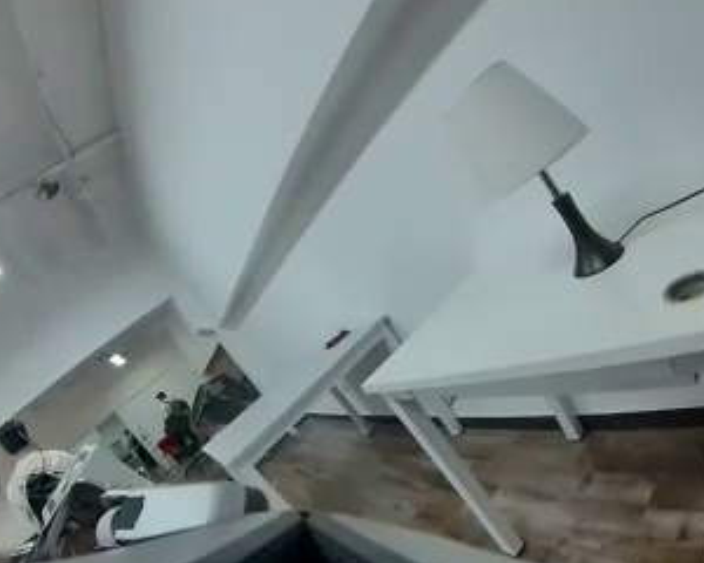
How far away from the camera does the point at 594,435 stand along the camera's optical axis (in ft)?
3.507

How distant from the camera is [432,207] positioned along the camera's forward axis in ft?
3.840

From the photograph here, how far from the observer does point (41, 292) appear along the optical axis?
2874mm

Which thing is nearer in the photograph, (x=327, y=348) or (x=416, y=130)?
(x=416, y=130)

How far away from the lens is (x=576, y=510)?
85.9cm

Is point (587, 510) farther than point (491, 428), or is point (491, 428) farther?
point (491, 428)

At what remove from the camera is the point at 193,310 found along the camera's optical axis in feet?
11.442

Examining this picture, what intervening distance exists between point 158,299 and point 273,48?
314.7 centimetres

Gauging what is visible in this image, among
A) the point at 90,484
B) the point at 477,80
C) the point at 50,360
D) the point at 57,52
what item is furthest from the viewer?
the point at 50,360

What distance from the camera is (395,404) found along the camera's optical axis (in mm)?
849

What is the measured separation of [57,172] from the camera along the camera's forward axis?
2.198m

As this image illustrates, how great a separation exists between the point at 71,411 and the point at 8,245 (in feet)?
7.241

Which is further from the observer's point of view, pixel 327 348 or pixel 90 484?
pixel 327 348

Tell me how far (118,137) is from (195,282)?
4.682 ft

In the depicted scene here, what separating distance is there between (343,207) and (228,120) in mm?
608

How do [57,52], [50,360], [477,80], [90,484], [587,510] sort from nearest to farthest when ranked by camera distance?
[90,484] < [477,80] < [587,510] < [57,52] < [50,360]

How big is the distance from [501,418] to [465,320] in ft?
3.028

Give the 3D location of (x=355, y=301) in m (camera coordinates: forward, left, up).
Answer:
(1.778, -0.019, -0.098)

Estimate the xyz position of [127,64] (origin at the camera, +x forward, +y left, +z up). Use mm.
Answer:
(1689, 1236, 1308)

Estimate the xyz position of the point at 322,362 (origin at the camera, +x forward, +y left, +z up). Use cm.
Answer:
(166.0, 13.8, -38.7)

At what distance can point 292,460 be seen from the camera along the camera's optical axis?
2776mm

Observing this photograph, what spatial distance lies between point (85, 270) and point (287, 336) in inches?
96.78

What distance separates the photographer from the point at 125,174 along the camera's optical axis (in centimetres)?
281.1
